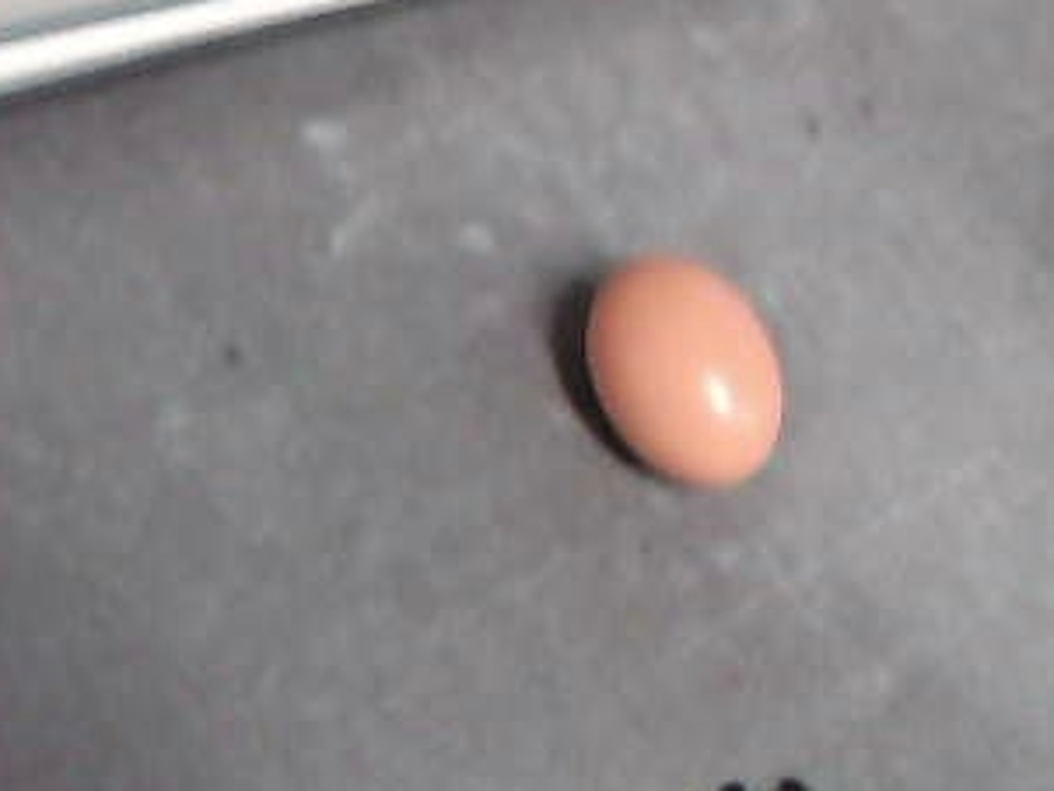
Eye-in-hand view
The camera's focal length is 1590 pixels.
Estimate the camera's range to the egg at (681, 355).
14.5 inches
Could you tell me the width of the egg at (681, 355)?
1.8 inches
